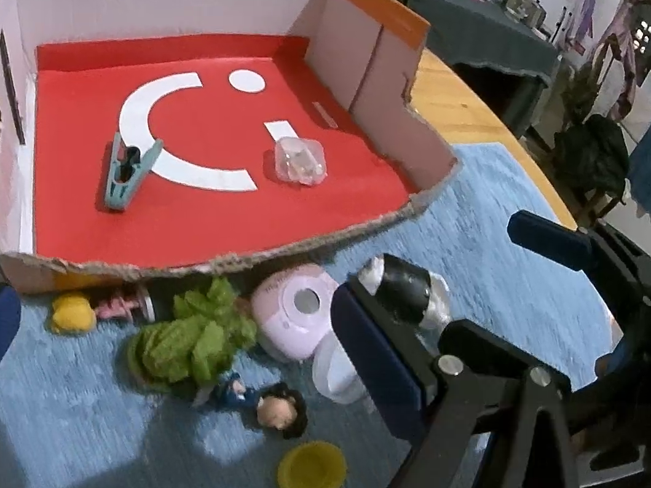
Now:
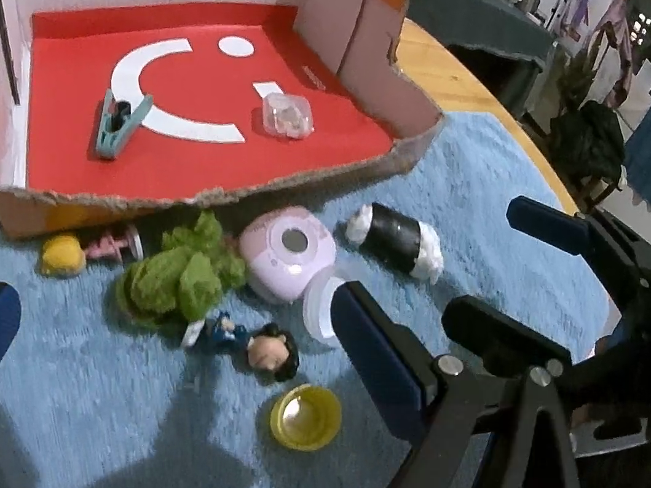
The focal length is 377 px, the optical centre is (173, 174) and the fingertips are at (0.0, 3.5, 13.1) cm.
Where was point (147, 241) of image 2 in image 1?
[158, 300]
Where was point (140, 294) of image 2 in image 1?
[153, 363]
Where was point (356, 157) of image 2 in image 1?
[370, 211]
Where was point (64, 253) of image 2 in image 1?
[75, 315]
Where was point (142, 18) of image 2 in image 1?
[151, 51]
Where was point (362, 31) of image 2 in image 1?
[376, 67]
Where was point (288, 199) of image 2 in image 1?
[300, 253]
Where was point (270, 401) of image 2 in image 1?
[278, 457]
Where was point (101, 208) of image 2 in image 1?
[112, 276]
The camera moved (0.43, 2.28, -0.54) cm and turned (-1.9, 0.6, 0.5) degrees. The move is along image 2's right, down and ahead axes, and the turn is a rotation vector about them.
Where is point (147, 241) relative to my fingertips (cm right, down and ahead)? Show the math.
Same point in image 1: (158, 300)
Lens distortion: too large to triangulate
Depth by eye ≈ 18.3 cm
Right of the camera = (x - centre x) * depth / focal length = (147 - 173) * 18.3 / 377 = -1.3 cm
Down from the camera = (y - centre y) * depth / focal length = (241 - 174) * 18.3 / 377 = 3.3 cm
Offset = (right, down, depth) - fingertips = (-1.3, 3.3, 18.3) - (0.0, 3.5, 13.1) = (-1.3, -0.2, 5.2) cm
Between the fingers? no
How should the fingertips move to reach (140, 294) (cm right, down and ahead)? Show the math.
Same point in image 1: (153, 363)
Lens distortion: too large to triangulate
Depth by eye ≈ 14.4 cm
Right of the camera ≈ -1.3 cm
Down from the camera ≈ 4.8 cm
Offset = (right, down, depth) - fingertips = (-1.3, 4.8, 14.4) - (0.0, 3.5, 13.1) = (-1.3, 1.3, 1.3) cm
Between the fingers? maybe
